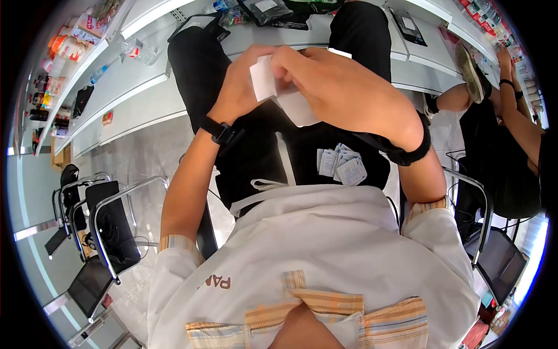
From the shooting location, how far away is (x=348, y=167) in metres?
0.32

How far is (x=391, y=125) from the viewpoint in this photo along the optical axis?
0.13 m

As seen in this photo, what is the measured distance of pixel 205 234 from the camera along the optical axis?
0.34 metres

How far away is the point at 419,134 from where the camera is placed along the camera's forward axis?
0.441 feet

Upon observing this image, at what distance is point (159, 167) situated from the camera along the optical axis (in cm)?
102.3

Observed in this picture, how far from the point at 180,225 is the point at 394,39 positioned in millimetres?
939

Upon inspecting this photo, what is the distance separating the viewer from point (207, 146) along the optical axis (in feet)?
0.88

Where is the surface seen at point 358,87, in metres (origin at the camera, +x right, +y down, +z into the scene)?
(0.066, -0.073, 0.129)

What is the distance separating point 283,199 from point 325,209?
0.07 m

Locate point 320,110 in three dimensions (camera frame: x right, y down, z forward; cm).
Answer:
(3.8, -5.9, 15.8)

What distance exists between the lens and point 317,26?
48.6 centimetres

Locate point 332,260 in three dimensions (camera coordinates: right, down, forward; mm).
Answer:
(67, 113, 206)

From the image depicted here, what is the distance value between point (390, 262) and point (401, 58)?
0.73 m

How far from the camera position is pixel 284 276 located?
0.20m

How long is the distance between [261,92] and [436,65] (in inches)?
34.78

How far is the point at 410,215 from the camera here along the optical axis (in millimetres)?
248
